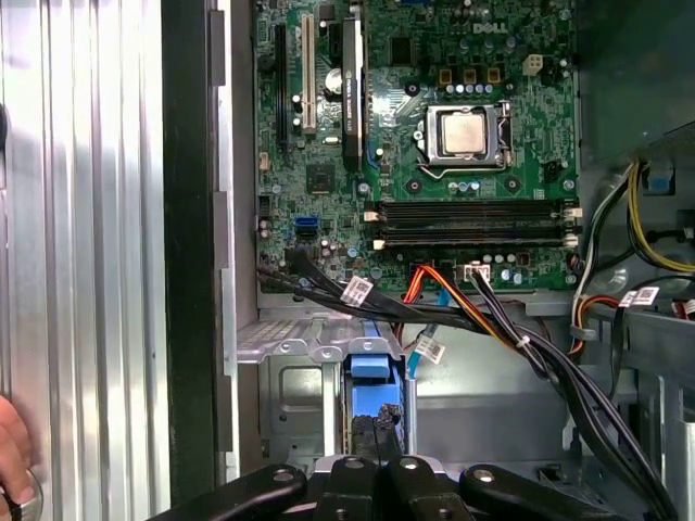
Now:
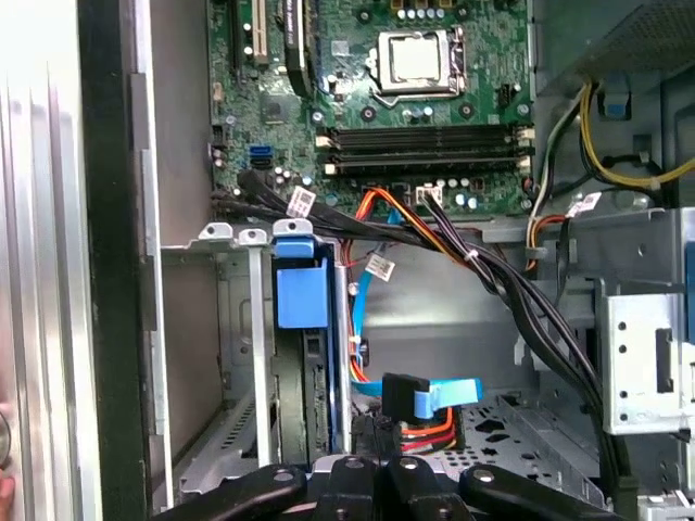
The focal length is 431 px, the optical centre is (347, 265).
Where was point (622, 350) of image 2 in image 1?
out of view
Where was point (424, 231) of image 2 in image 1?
[476, 316]
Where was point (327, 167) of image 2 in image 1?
[375, 243]
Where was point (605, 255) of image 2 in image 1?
[665, 354]
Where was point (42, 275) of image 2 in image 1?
[81, 336]
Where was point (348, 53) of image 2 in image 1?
[394, 124]
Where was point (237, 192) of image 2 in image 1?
[282, 264]
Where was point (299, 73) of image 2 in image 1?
[355, 158]
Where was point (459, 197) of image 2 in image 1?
[505, 272]
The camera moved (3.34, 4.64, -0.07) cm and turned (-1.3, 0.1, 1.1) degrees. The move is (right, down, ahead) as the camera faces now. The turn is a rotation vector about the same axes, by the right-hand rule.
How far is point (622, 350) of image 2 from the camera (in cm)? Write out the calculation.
Match in image 1: out of view, so can't triangulate
Depth by eye ≈ 18.4 cm
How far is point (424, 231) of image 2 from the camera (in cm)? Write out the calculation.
Match in image 1: (476, 316)
Lens distortion: small
With the camera's turn undone = (476, 316) rotated by (1.3, -0.1, -1.1) degrees = (476, 304)
Parallax in y = 304 − 231 = 73 px
Pixels from centre = 304 − 265 = 39 px
Depth = (focal length × move down − pixels from centre × move ahead) ÷ parallax = (431 × 4.64 − 39 × (-0.07)) ÷ 73 = (1999.84 − (-2.73)) ÷ 73 = 2002.57 ÷ 73 = 27.4 cm
